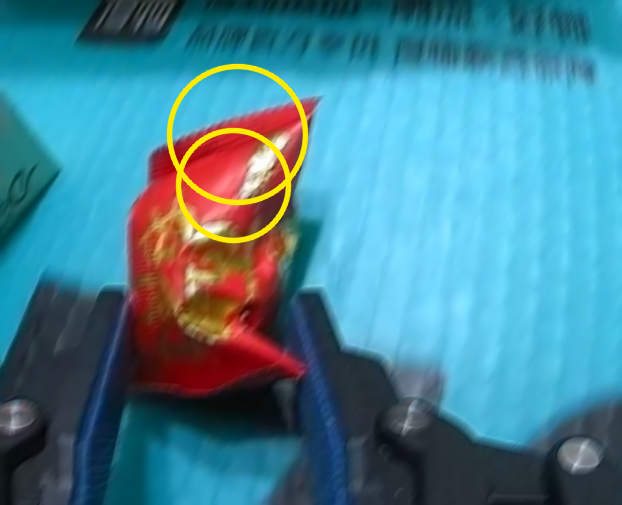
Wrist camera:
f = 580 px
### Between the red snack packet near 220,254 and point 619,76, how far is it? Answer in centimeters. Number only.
13.6

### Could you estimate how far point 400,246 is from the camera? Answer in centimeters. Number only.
14.4

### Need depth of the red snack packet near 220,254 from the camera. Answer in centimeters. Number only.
11.0

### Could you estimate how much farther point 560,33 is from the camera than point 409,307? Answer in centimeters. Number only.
3.2

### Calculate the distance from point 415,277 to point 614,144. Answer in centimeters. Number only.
7.2

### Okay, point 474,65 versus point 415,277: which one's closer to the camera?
point 415,277

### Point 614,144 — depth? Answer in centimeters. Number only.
14.9

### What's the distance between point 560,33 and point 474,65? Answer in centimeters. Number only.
3.5

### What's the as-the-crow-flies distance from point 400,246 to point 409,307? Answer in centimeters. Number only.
1.6

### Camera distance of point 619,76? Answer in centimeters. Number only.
15.8

